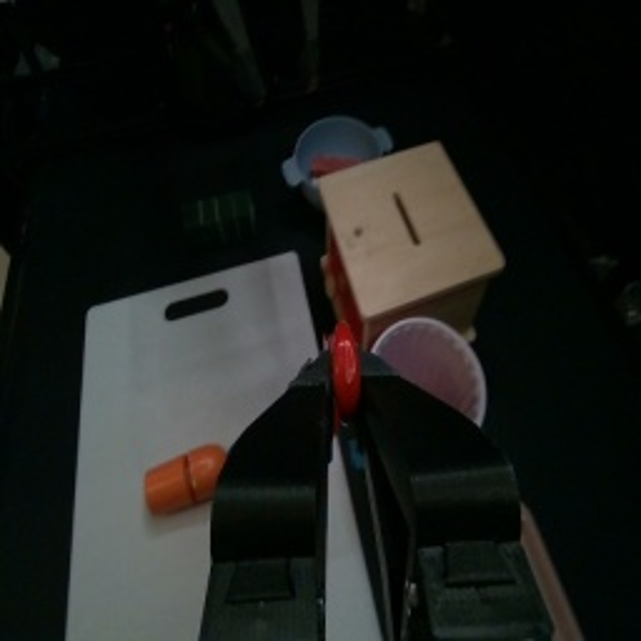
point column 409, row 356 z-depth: 0.386m
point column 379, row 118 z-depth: 0.699m
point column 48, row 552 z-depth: 0.383m
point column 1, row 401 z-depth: 0.454m
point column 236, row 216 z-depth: 0.535m
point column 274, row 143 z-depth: 0.668m
